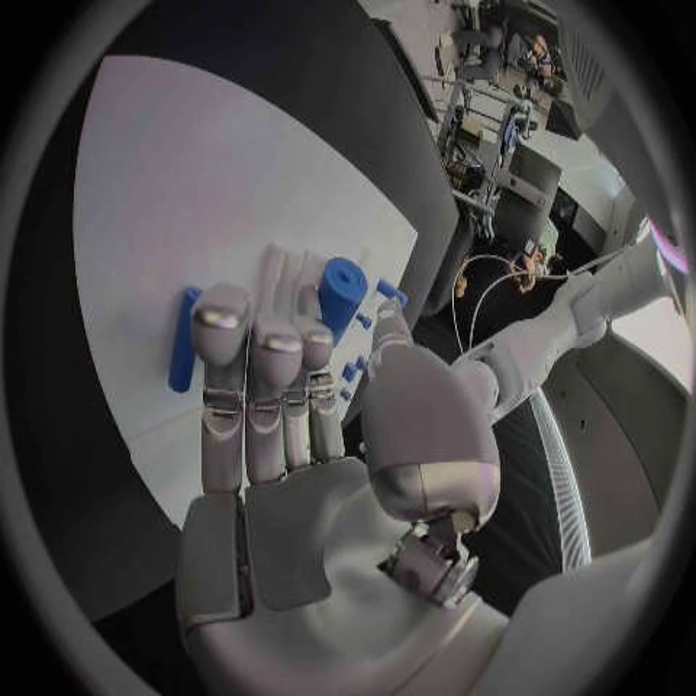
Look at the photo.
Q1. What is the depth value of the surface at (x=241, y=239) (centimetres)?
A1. 10.3 cm

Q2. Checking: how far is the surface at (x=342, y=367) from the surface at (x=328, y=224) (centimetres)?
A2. 19.0 cm

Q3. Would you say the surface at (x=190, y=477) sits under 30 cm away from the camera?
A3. yes

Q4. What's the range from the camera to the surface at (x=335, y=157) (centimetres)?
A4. 11.9 cm

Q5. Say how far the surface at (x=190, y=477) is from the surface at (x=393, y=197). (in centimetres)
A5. 33.1 cm

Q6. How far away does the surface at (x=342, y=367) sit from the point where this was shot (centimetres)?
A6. 30.4 cm

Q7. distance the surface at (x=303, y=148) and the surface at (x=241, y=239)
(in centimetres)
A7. 6.2 cm

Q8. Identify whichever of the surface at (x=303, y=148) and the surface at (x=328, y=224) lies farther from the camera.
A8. the surface at (x=328, y=224)

